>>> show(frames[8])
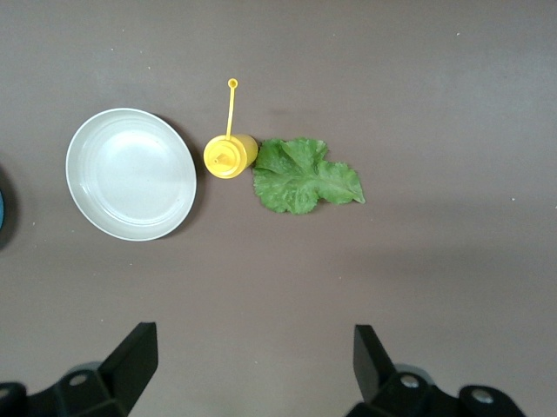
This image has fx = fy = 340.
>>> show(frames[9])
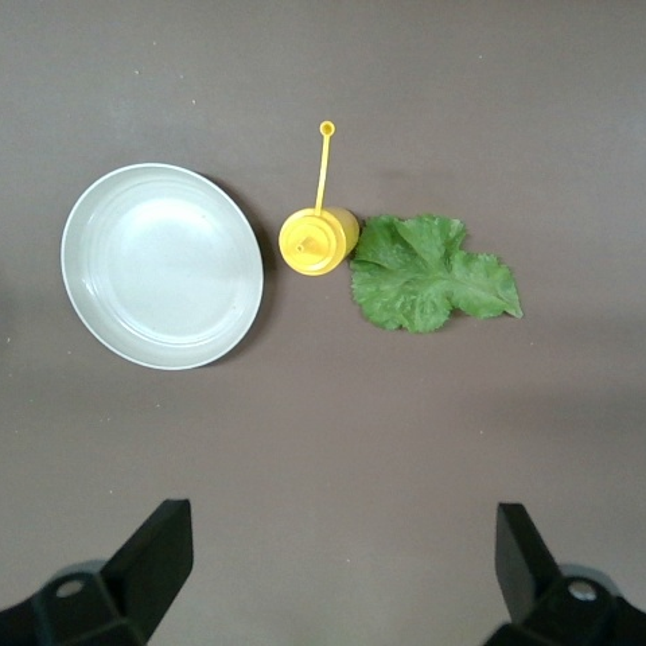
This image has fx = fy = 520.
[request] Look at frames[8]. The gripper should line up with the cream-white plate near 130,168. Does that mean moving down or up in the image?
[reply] Up
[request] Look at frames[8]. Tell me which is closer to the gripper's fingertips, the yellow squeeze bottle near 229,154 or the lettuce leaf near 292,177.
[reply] The yellow squeeze bottle
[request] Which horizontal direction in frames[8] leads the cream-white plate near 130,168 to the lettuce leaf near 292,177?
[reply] Right
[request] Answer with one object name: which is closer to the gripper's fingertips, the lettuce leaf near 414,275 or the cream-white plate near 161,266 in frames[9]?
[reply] The lettuce leaf
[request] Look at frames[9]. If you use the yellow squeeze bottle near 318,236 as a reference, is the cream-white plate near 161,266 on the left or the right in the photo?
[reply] Left
